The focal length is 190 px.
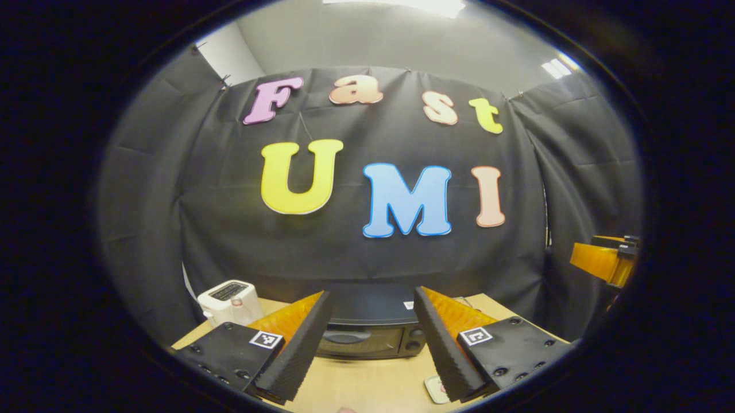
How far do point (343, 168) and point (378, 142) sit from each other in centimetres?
19.6

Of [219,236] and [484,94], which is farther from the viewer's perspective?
[484,94]

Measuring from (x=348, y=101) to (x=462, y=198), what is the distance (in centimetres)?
74.3

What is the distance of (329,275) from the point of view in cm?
66.4

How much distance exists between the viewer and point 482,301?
2.062 ft

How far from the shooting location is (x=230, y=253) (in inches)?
24.75

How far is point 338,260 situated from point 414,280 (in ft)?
1.064

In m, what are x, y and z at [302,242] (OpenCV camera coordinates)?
(-0.253, 0.135, 0.658)

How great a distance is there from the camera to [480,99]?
763 mm

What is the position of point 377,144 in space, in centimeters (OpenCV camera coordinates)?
(3.7, -31.9, 72.1)

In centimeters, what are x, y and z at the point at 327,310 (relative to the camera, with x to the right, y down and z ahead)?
(-3.4, 9.2, 12.8)

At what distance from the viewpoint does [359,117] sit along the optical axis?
72.2 centimetres

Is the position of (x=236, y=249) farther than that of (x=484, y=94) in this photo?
No

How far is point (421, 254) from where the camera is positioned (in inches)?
27.15

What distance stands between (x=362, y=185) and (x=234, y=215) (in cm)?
56.6

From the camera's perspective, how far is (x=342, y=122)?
2.359 feet

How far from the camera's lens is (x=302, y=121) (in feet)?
2.324

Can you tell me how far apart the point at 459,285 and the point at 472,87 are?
1.322 m

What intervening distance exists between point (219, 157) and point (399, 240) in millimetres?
951

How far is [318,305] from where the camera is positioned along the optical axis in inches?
4.54
